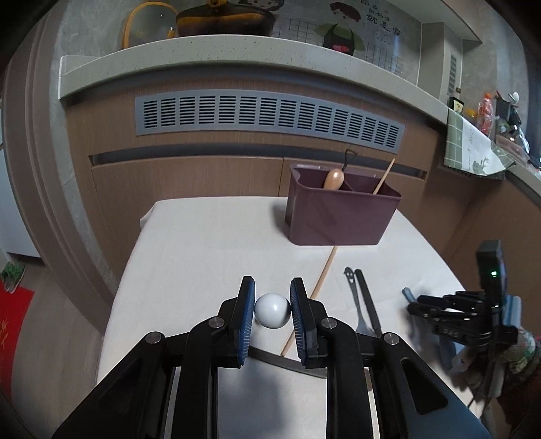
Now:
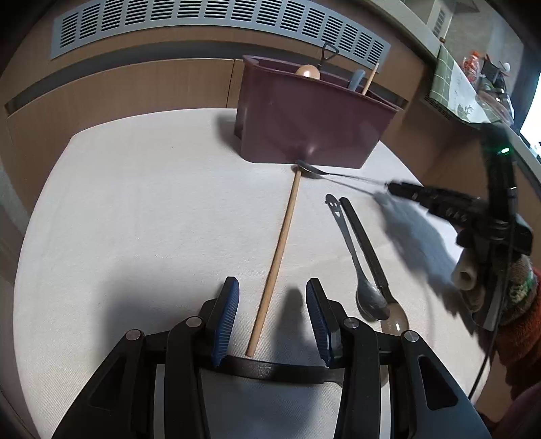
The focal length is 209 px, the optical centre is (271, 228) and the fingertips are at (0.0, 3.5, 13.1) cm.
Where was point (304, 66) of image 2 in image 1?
[333, 170]
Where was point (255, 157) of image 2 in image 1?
[299, 241]
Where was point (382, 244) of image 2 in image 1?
[384, 300]
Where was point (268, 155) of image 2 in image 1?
[308, 240]
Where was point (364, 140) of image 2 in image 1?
[377, 225]
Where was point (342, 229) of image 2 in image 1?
[352, 291]
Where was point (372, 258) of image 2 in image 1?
[371, 309]
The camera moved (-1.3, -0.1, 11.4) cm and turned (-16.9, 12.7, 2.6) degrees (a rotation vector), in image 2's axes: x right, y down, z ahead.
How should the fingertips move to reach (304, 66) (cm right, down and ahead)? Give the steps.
Same point in image 1: (333, 170)
Lens distortion: too large to triangulate
Depth ~ 19.5 cm
Right of the camera ~ 4.1 cm
Down from the camera ~ -19.8 cm
Offset = (right, down, depth) - fingertips = (4.1, -19.8, 19.5) - (0.0, 3.5, 13.1) = (4.1, -23.3, 6.4) cm
Is that point where the fingertips would close? no
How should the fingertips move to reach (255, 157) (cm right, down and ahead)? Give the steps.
Same point in image 1: (299, 241)
Lens distortion: too large to triangulate
Depth ~ 21.7 cm
Right of the camera ~ -1.7 cm
Down from the camera ~ -7.8 cm
Offset = (right, down, depth) - fingertips = (-1.7, -7.8, 21.7) - (0.0, 3.5, 13.1) = (-1.7, -11.3, 8.6) cm
Is that point where the fingertips would close? no
